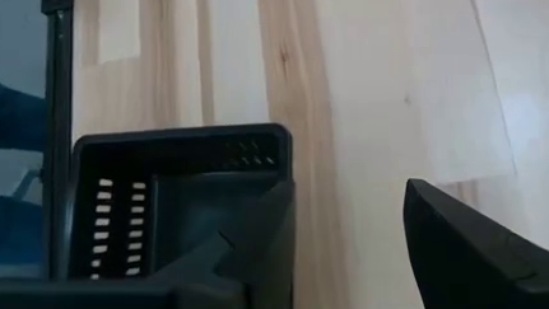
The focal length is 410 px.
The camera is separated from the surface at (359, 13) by 25.2 cm.
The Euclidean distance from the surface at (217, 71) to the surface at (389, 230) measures 14.8 cm.
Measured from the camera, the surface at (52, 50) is 31.5 cm away.
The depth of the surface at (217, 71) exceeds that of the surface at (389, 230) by 4.6 cm.
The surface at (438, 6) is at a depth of 23.8 cm.
